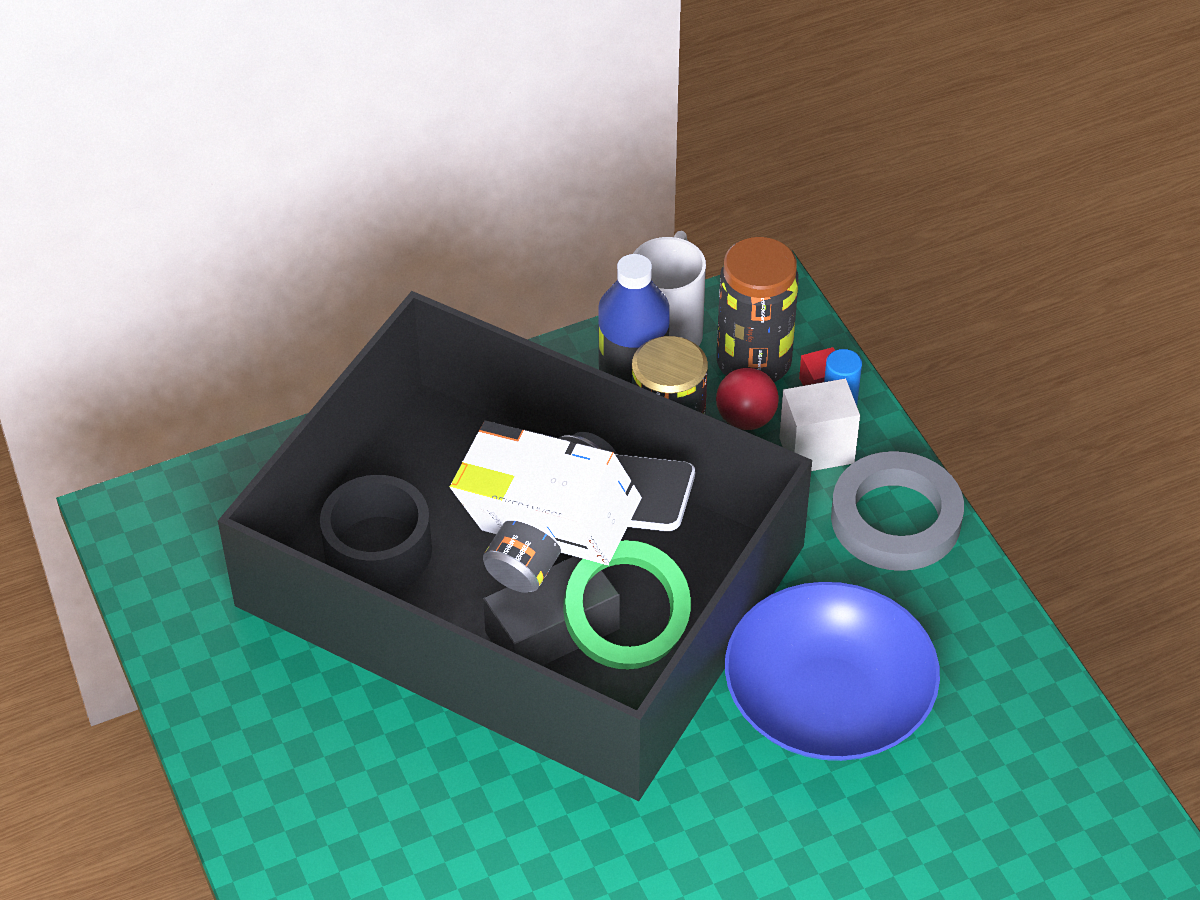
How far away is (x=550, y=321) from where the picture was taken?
277.1 centimetres

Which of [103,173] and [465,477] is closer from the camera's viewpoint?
[465,477]

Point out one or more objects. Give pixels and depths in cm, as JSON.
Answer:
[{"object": "ball", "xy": [747, 398], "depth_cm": 221.3}]

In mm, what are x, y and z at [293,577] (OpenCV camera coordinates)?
(-254, 106, 2039)

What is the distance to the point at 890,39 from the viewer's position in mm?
3736

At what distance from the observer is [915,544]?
84.24 inches

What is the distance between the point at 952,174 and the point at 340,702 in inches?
69.27

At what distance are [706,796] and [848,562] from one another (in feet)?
0.89

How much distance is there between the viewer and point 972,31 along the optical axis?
3.75 meters

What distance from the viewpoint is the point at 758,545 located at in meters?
2.03

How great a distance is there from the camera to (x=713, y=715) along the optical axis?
205.6cm

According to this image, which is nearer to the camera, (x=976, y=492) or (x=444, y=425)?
(x=444, y=425)

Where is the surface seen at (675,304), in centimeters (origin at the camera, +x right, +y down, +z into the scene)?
(6.9, -13.3, 225.1)

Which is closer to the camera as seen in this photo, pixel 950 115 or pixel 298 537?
pixel 298 537

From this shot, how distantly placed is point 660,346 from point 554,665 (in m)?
0.30

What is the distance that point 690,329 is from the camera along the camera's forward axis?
228.7 cm

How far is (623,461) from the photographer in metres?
2.12

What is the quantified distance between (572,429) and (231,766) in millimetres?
437
